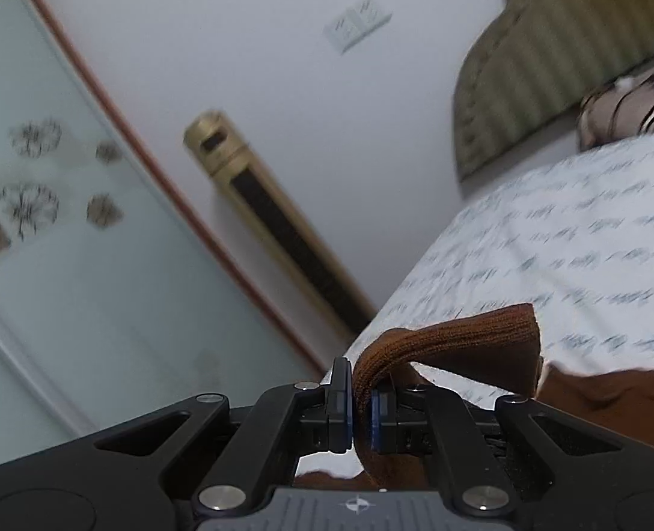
Please report the distance between the lens and the point at (516, 235). Use inches. Roughly is fine.
Answer:
Estimated at 23 in.
Give the depth of the point at (419, 62) relative to the camera. Use inches. Roughly is fine.
Answer:
The point at (419, 62) sits about 44 in away.
Of the point at (630, 50) and the point at (430, 268), which lies nearer to the camera?
Answer:
The point at (430, 268), I think.
which one is more distant the point at (277, 208) or the point at (574, 312)
Answer:
Looks like the point at (277, 208).
Along the viewing direction, how far away is the point at (352, 67)? Use inches. Roughly is fine.
Answer:
I'd say 45 in.
